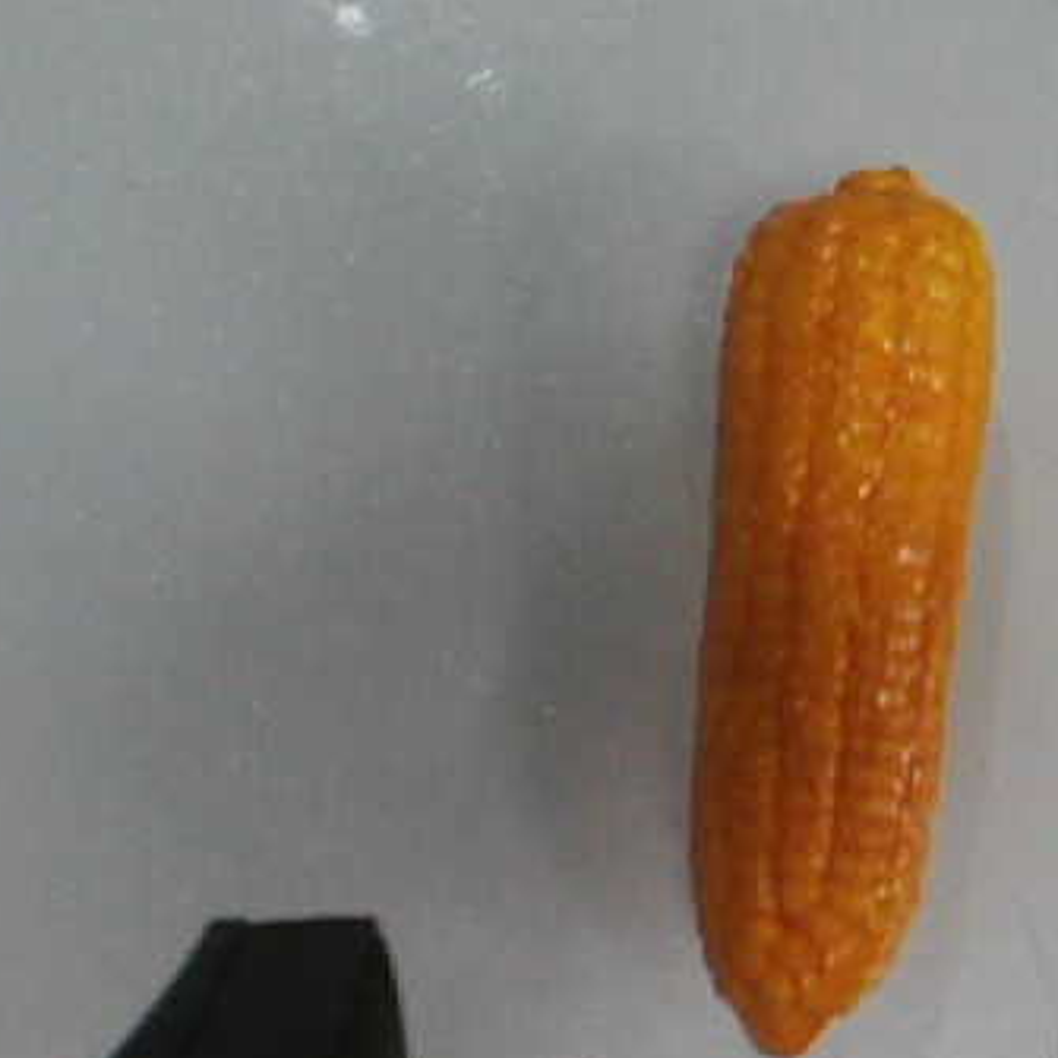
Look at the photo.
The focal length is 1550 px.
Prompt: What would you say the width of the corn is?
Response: ~0.039 metres

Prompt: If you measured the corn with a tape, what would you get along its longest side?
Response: ~0.137 metres

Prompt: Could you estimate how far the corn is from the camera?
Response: ~0.234 metres

